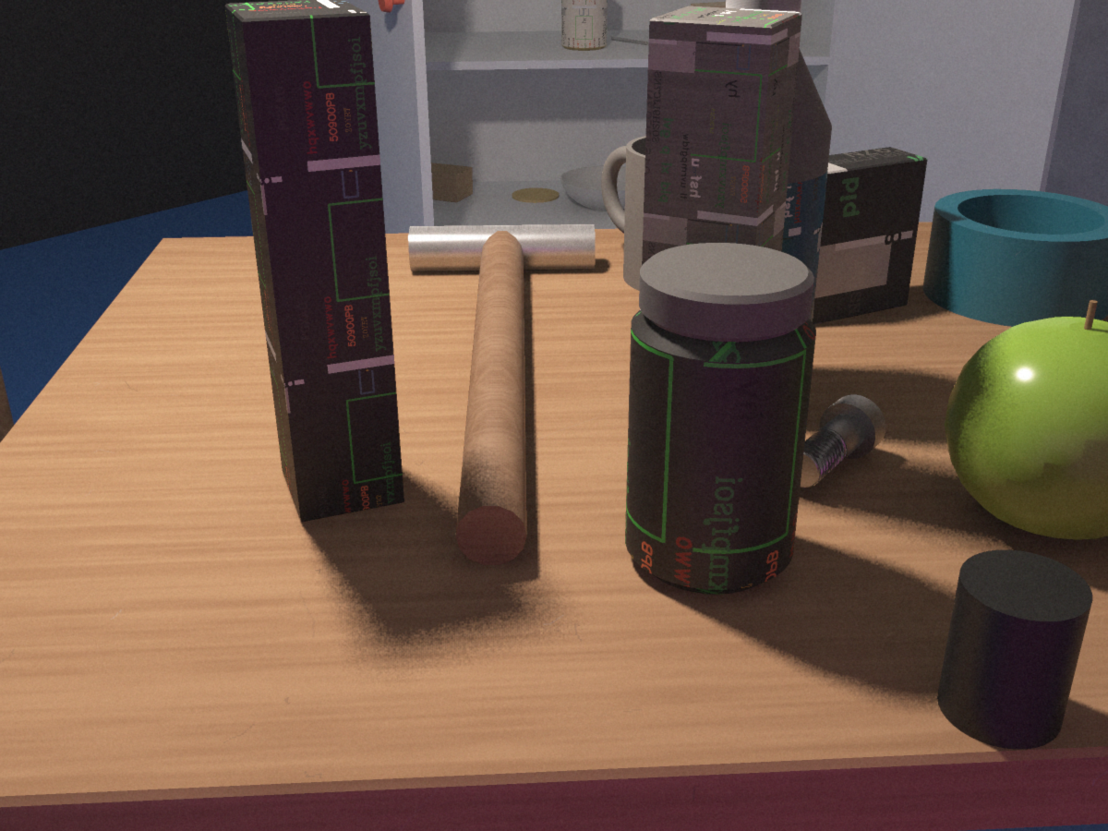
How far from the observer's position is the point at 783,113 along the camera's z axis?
0.421 metres

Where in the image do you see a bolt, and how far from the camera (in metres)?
(842, 437), 0.462 metres

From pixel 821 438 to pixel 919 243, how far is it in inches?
13.20

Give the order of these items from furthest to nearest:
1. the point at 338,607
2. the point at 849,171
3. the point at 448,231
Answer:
the point at 448,231
the point at 849,171
the point at 338,607

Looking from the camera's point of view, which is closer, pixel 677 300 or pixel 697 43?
pixel 677 300

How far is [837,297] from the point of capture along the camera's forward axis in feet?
2.027

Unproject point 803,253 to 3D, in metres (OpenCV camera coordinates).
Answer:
(0.105, -0.068, 0.487)

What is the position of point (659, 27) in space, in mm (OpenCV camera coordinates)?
(37, -136, 404)

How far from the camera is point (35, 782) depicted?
319 mm

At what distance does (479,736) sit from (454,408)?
21.8 cm

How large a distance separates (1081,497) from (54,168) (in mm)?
2798

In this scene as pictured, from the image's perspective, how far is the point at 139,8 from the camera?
279.7 centimetres

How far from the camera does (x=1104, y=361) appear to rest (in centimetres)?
39.1

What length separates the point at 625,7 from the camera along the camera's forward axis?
6.723 feet

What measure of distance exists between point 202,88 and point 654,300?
290.0cm

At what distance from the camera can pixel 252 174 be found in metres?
0.401

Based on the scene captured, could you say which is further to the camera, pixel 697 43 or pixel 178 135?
pixel 178 135

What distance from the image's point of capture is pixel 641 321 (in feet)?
1.231

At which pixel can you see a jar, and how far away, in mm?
(717, 415), 361 mm
